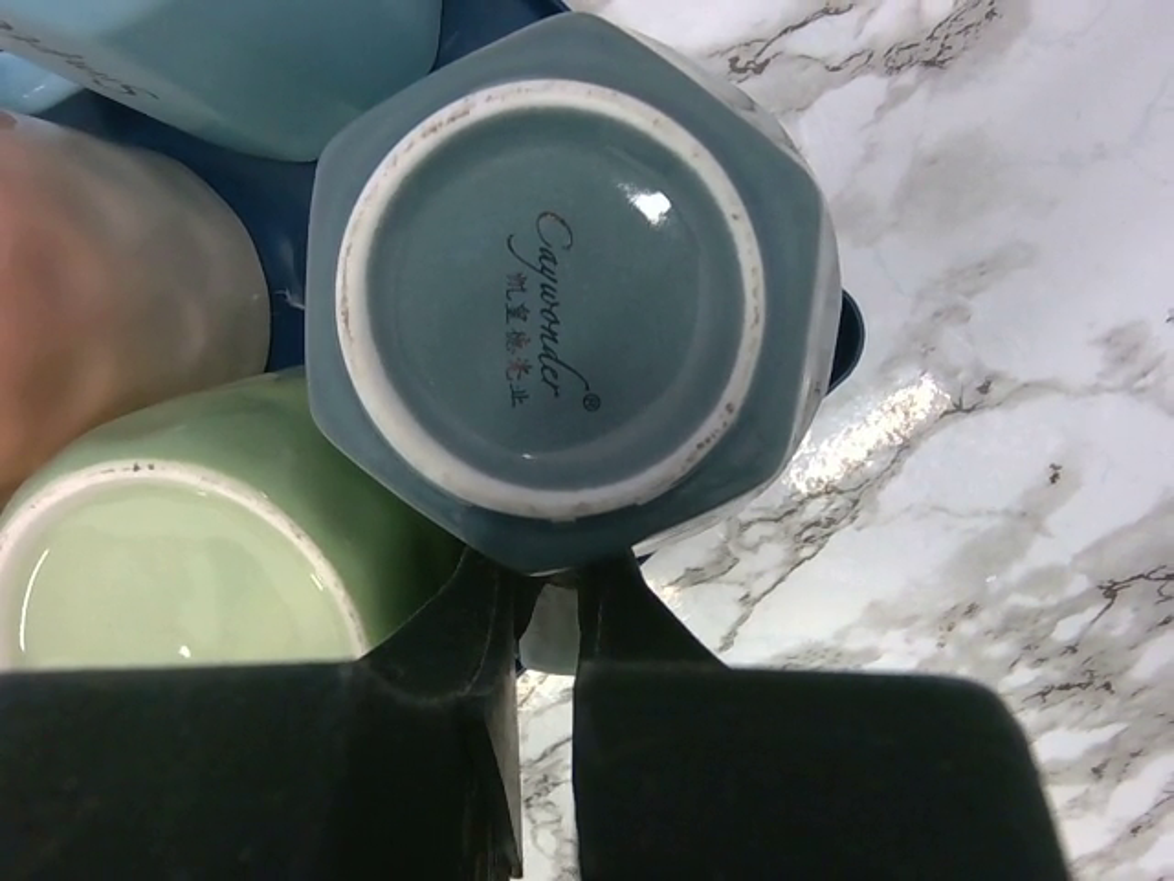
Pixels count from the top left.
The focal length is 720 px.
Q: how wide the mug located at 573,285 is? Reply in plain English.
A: A gripper closing on the mug located at 573,285 needs an opening of about 6.2 centimetres.
